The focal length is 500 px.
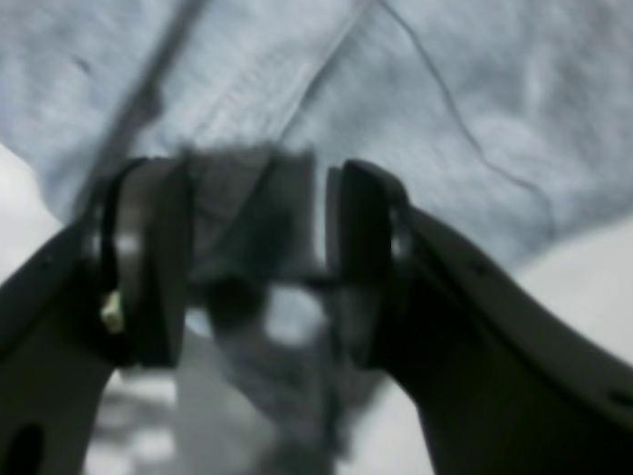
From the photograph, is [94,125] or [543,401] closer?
[543,401]

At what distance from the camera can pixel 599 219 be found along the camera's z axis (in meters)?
0.208

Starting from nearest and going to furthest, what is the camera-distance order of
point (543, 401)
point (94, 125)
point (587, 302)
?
point (543, 401) → point (94, 125) → point (587, 302)

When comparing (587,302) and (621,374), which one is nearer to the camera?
(621,374)

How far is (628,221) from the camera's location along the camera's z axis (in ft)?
0.707

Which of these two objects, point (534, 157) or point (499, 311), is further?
point (534, 157)

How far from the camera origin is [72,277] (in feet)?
0.253

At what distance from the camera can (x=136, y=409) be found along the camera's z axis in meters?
0.203

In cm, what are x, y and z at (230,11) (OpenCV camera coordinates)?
(-2.8, -7.4, 15.6)

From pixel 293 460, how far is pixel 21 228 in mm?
149

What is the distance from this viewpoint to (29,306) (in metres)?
0.068

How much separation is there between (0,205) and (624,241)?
245 mm

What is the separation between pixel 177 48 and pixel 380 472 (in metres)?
0.199

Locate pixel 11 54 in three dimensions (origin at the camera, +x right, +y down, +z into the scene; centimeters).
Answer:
(-10.2, -6.1, 15.2)

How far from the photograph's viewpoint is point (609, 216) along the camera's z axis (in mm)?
208

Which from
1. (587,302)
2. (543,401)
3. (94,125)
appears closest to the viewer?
(543,401)

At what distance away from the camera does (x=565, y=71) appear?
182mm

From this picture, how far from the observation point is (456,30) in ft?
0.559

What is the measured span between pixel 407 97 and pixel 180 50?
7.8cm

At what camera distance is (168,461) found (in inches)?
8.36

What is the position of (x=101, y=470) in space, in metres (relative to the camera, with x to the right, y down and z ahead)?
(-0.093, 0.100, 0.209)

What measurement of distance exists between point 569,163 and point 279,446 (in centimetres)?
16.0
